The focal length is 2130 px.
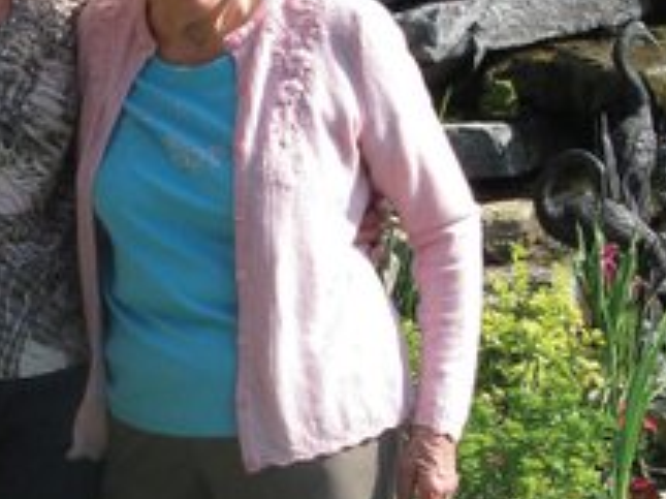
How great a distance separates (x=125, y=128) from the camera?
265cm

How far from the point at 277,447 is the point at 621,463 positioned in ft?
5.45

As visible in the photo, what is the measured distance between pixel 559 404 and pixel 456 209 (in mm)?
1526

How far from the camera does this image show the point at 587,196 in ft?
25.5

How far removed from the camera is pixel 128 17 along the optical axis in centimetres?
270

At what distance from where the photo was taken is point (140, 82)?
266 centimetres

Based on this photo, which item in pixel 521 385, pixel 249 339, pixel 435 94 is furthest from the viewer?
pixel 435 94

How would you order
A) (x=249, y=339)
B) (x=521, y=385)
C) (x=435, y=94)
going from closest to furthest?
(x=249, y=339)
(x=521, y=385)
(x=435, y=94)

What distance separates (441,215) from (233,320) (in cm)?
30

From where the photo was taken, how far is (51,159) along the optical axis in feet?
8.87

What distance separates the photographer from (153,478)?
2.68 metres

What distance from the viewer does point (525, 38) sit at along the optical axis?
971cm

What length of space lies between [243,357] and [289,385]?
0.07m

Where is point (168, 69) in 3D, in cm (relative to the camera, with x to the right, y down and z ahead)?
(-21, -23, 266)

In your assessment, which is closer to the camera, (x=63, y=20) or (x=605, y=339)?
(x=63, y=20)

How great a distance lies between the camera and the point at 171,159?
2627mm

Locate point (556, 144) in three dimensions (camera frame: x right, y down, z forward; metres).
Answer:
(0.99, -0.47, 9.59)

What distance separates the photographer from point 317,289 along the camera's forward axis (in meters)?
2.61

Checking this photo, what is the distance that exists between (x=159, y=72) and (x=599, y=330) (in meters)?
2.56

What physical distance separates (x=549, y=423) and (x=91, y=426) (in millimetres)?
1579

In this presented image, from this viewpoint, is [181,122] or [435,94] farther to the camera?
[435,94]

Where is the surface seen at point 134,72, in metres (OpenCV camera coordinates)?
(-0.25, -0.22, 2.65)
